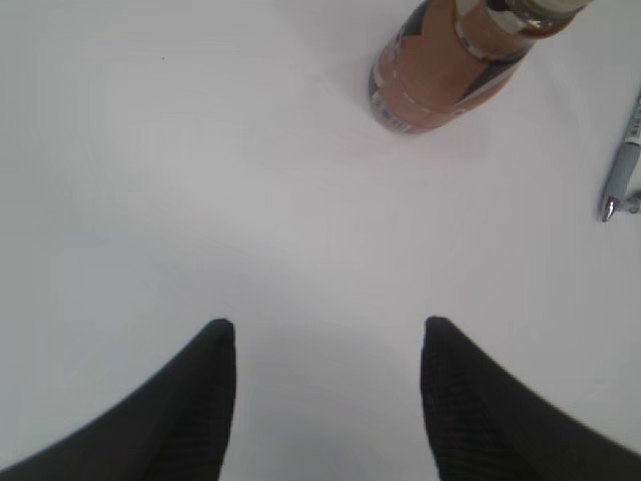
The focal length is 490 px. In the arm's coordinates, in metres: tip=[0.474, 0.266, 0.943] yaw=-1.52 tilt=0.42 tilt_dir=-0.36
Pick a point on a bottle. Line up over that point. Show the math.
Bottle: at (457, 50)
Going straight down, the gripper lands at: (273, 284)
Offset right in the image ≈ 0.068 m
Offset up in the image ≈ 0.107 m
Image right, in the arm's axes = (cos(yaw), sin(yaw)) = (cos(-1.52), sin(-1.52)) = (0.051, -0.999)
Image up, in the arm's axes = (-sin(yaw), cos(yaw)) = (0.999, 0.051)
Move = offset right · image right + offset up · image up = 0.068 · (0.051, -0.999) + 0.107 · (0.999, 0.051) = (0.110, -0.062) m
Goal = tip + move = (0.474, 0.266) + (0.110, -0.062) = (0.584, 0.204) m
Length of the move = √(0.110² + (-0.062)²) = 0.126 m
Lined up already (within 0.02 m)? 0.126 ≥ 0.02, so no
